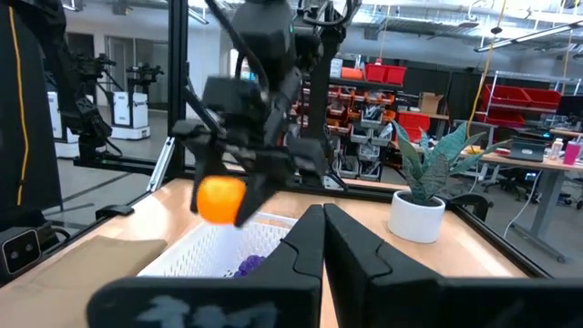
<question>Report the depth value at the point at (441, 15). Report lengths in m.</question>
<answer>4.423</answer>
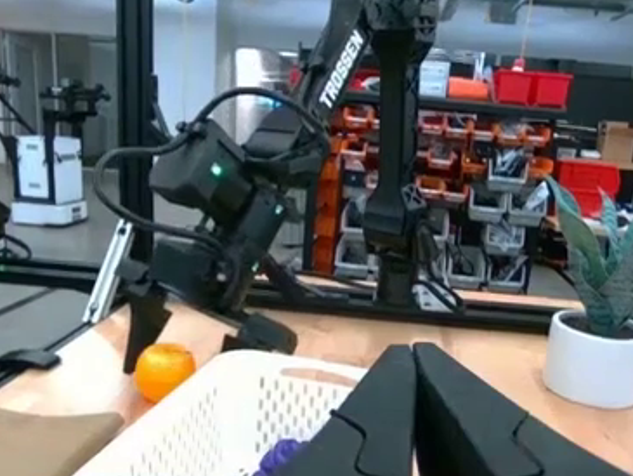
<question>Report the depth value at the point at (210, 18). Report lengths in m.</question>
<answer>4.975</answer>
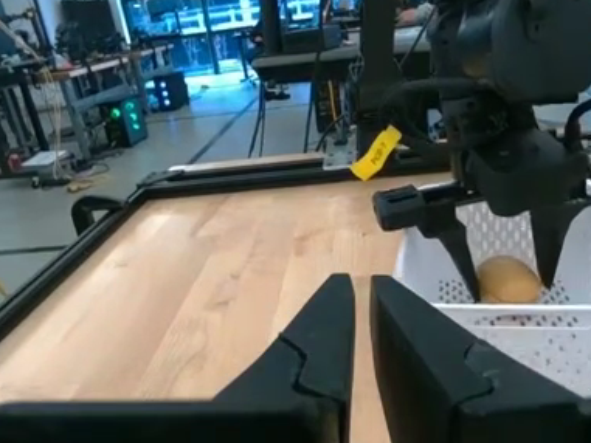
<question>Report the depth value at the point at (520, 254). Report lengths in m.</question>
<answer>0.408</answer>
